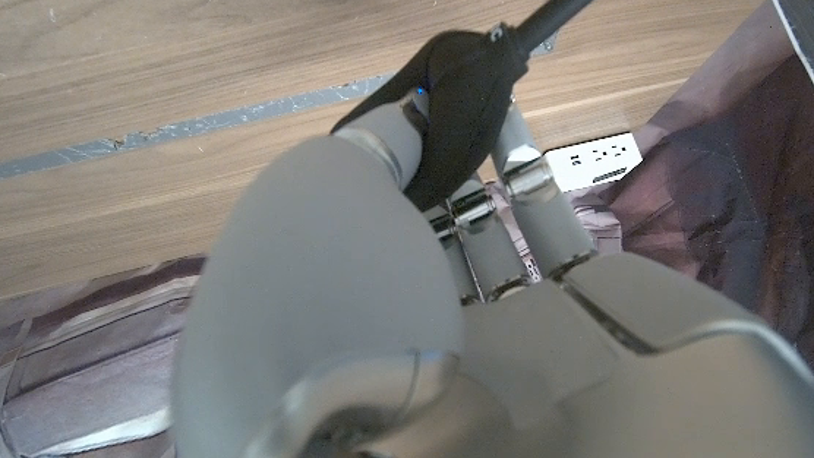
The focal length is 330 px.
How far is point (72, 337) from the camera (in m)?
0.46
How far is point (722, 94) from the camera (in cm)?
54.5
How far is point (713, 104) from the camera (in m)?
0.55
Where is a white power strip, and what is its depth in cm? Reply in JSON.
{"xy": [593, 163], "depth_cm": 48.5}
